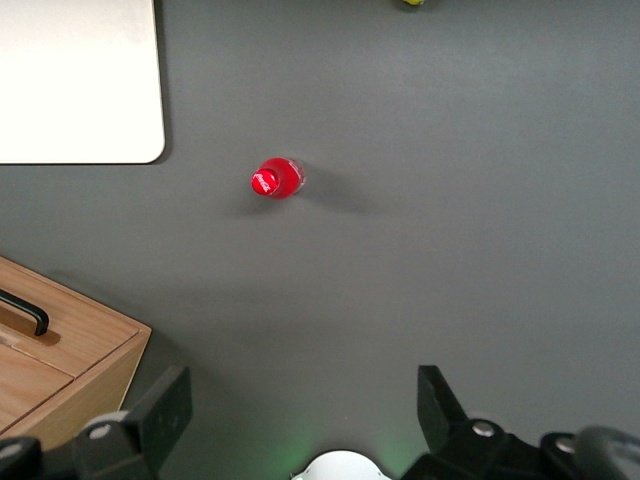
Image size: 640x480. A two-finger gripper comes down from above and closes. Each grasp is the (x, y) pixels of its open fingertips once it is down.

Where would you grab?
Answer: [[268, 157], [283, 203]]

